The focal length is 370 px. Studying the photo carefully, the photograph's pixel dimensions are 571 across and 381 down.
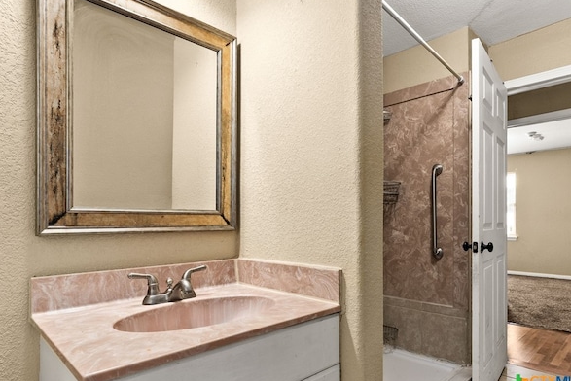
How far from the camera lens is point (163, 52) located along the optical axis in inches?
54.2

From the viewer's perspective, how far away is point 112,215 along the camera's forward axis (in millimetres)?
1208

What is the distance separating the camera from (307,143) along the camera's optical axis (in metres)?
1.29

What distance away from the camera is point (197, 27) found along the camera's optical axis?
4.77ft

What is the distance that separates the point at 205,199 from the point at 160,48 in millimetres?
581

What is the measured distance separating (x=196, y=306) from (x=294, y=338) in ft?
1.24

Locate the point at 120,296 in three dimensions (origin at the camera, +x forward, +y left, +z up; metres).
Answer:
(1.19, 0.53, -0.34)

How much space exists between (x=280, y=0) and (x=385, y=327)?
235 cm

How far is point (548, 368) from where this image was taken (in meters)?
2.48

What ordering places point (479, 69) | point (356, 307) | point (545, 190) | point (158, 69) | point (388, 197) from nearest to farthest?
point (356, 307), point (158, 69), point (479, 69), point (388, 197), point (545, 190)

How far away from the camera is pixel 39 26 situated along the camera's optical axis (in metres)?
1.07

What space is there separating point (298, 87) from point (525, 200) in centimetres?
695

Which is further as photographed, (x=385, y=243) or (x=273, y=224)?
(x=385, y=243)

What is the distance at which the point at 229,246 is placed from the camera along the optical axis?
1524mm

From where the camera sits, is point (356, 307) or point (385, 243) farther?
point (385, 243)

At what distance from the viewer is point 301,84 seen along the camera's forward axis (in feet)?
4.33

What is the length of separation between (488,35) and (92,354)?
9.89 feet

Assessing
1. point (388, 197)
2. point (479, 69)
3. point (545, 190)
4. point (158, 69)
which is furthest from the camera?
point (545, 190)

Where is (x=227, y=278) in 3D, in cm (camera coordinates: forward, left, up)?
(148, 23, -35)

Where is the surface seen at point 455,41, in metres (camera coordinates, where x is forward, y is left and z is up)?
(2.56, -1.16, 1.01)

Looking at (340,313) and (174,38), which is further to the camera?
(174,38)

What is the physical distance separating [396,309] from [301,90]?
6.58 ft

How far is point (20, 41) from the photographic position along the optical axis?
1.05 meters
